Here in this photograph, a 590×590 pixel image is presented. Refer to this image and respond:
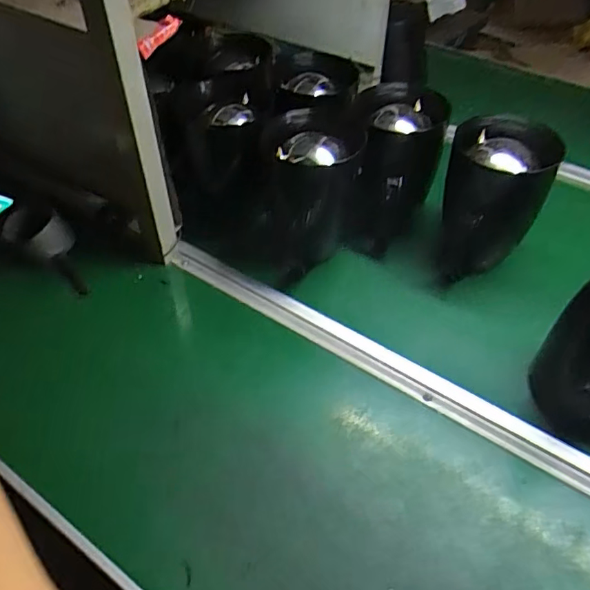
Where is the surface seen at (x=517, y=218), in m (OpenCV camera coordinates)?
(0.282, -0.097, 0.691)

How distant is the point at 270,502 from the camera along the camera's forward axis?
554 mm

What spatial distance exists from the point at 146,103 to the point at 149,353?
0.316 metres

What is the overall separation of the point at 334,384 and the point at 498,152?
0.347 metres

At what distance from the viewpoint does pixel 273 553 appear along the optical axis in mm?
521

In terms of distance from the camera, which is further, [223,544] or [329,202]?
[329,202]

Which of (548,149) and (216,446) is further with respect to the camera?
(548,149)

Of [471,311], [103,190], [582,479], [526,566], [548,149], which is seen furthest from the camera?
[103,190]

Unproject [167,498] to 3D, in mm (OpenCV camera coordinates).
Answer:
(-134, 214, 573)

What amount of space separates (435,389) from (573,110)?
794 mm

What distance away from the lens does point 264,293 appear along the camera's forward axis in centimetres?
72.6

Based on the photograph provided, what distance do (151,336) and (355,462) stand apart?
33.1 centimetres

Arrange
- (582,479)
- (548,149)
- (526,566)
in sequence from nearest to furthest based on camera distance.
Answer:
(526,566), (582,479), (548,149)

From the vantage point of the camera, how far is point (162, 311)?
29.68 inches

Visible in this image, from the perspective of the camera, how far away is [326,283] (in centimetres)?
75.6

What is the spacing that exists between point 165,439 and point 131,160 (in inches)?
17.89

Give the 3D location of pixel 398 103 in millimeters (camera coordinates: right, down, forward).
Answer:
(143, -266, 756)

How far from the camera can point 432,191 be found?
80.1 centimetres

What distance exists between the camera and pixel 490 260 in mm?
750

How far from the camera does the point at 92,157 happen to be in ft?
2.916

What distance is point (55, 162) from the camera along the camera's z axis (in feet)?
3.072

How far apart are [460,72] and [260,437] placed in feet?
2.894

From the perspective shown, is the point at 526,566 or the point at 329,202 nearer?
the point at 526,566
